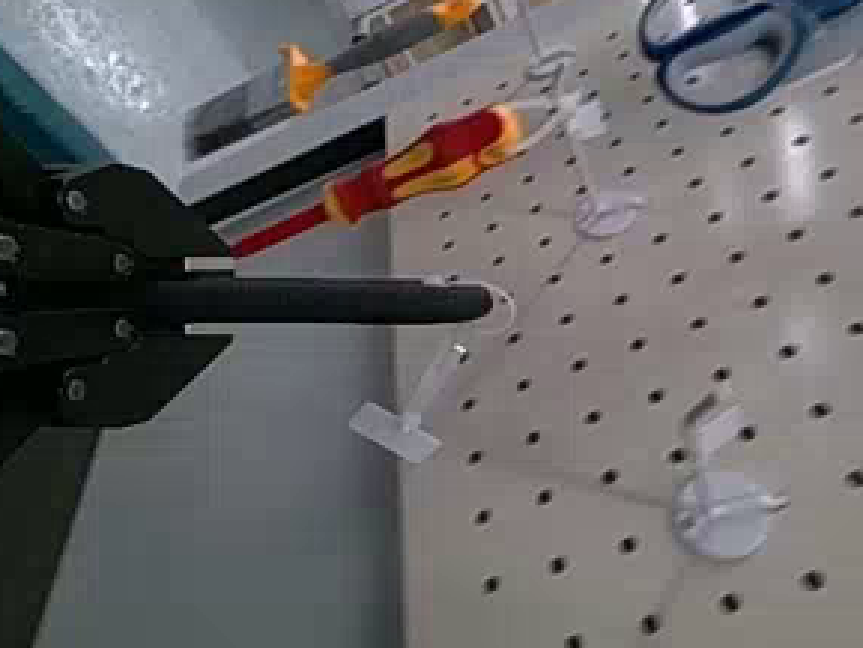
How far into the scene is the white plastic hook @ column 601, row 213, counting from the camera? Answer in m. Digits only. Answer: 0.35
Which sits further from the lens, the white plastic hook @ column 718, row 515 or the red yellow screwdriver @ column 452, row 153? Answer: red yellow screwdriver
